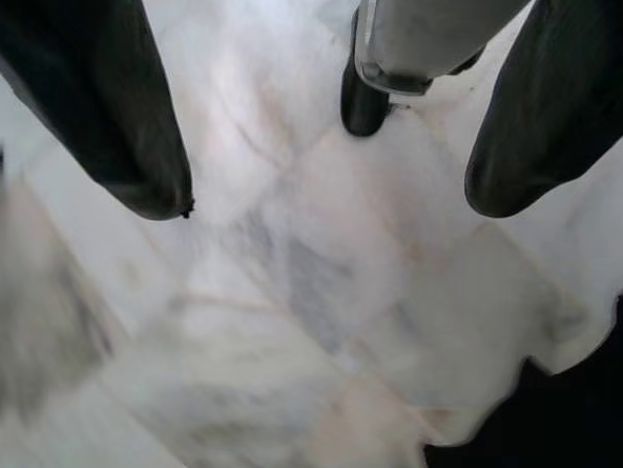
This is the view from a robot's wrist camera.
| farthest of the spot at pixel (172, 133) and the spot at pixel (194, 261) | the spot at pixel (194, 261) |
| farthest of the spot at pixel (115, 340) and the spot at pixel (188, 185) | the spot at pixel (115, 340) |
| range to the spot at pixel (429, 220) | 60.6 cm |
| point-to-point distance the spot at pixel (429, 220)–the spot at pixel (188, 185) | 54.9 cm |
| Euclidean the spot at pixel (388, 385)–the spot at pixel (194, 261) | 34.9 cm |
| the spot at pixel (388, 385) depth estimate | 62.7 cm |
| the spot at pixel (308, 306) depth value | 62.3 cm |
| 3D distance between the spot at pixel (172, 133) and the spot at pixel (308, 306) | 55.2 cm |
